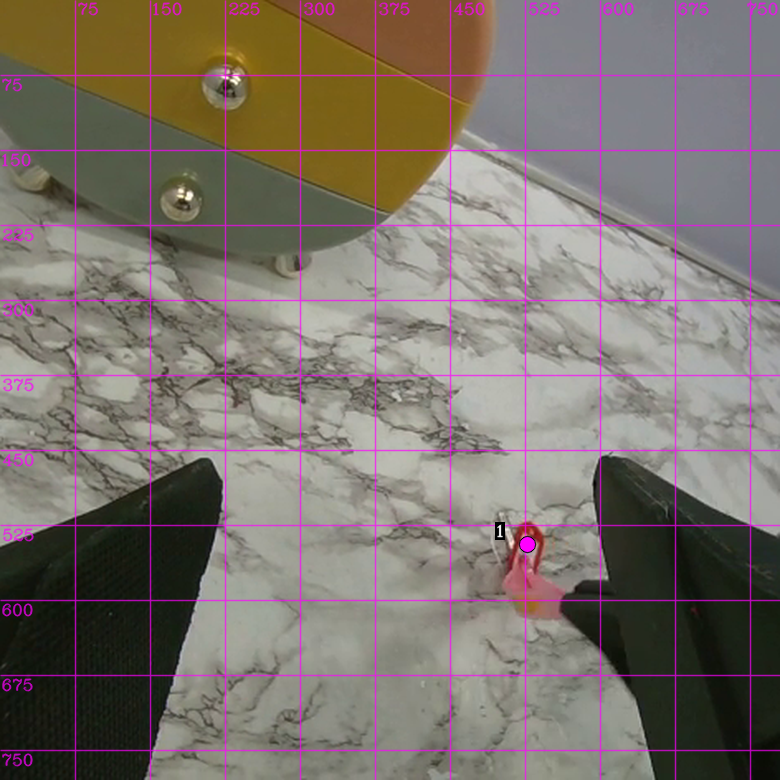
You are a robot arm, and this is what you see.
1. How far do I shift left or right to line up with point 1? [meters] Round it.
0.07 right
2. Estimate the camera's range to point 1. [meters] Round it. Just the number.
0.44
